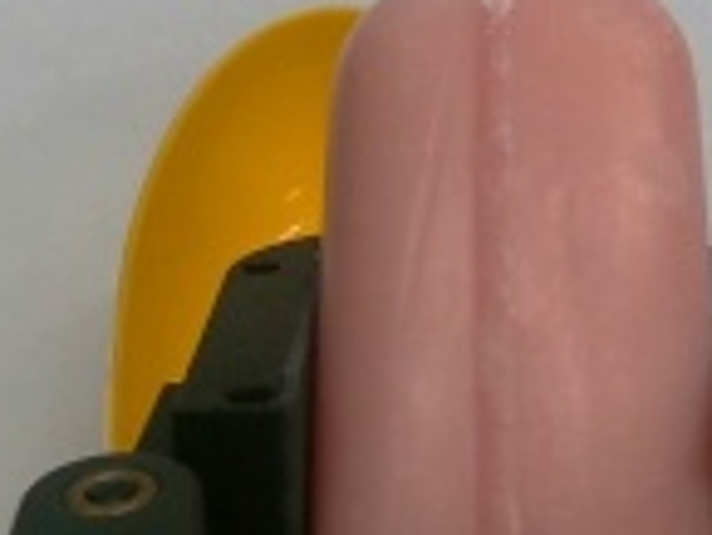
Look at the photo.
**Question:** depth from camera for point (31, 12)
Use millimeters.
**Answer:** approx. 227 millimeters

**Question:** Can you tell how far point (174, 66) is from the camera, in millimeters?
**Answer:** approx. 223 millimeters

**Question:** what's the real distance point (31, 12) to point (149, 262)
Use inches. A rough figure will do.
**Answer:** approx. 4 inches

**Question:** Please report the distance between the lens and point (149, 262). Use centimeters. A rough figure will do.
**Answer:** approx. 15 centimeters

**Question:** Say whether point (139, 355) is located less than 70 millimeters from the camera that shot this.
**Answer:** no

